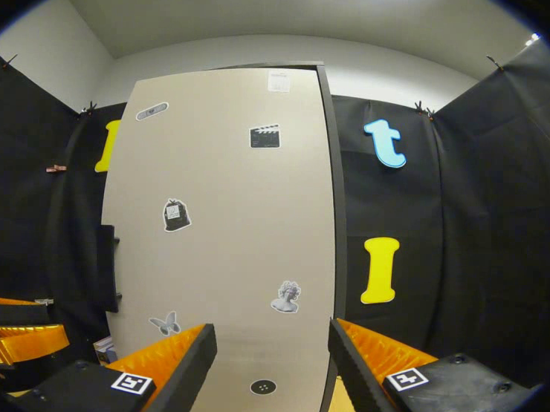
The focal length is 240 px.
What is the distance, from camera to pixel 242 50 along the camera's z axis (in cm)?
106.5

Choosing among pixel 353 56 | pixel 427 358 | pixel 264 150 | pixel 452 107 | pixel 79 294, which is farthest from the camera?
pixel 353 56

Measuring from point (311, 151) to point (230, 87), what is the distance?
0.187 meters

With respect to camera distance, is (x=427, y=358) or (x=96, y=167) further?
(x=96, y=167)

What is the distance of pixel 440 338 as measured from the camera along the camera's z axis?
0.658 metres

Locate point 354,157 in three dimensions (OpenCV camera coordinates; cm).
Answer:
(30.9, -21.4, 87.2)

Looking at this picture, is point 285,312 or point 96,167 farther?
point 96,167

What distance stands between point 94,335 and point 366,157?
55.50 inches

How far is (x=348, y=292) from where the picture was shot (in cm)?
75.9

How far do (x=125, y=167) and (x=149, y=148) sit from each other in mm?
52

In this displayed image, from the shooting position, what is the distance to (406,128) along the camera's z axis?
3.010 feet

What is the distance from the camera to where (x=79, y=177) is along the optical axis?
2.613 feet

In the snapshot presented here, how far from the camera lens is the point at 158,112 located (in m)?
0.340

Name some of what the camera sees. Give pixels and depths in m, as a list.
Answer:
- black vertical handle (108, 267): 0.268 m

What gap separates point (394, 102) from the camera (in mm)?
971

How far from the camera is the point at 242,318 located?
0.867ft

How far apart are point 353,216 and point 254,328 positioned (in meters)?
0.652

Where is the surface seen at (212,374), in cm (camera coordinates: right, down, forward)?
(-8.5, 26.7, 24.7)
